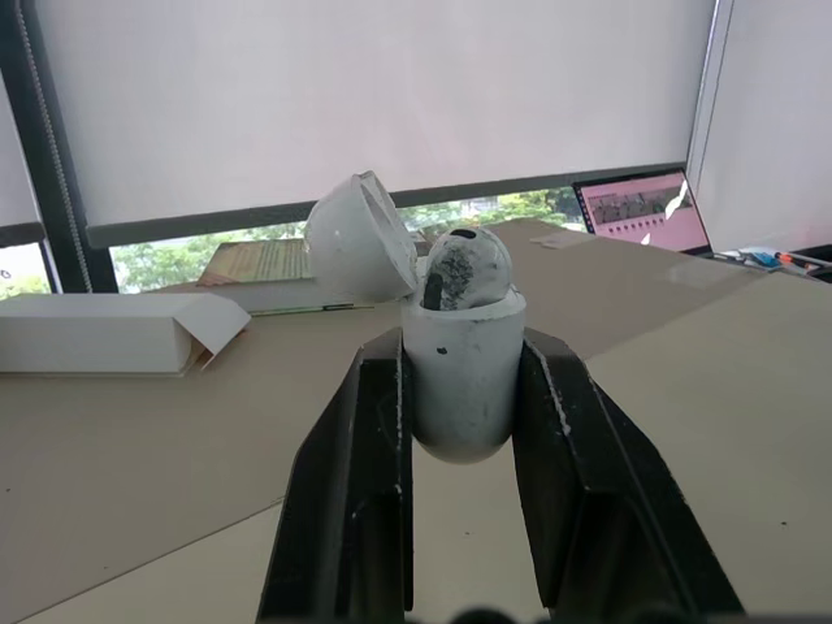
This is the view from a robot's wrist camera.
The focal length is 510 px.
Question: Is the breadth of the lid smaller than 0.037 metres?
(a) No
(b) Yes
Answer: b

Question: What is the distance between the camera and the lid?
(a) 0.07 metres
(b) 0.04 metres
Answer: a

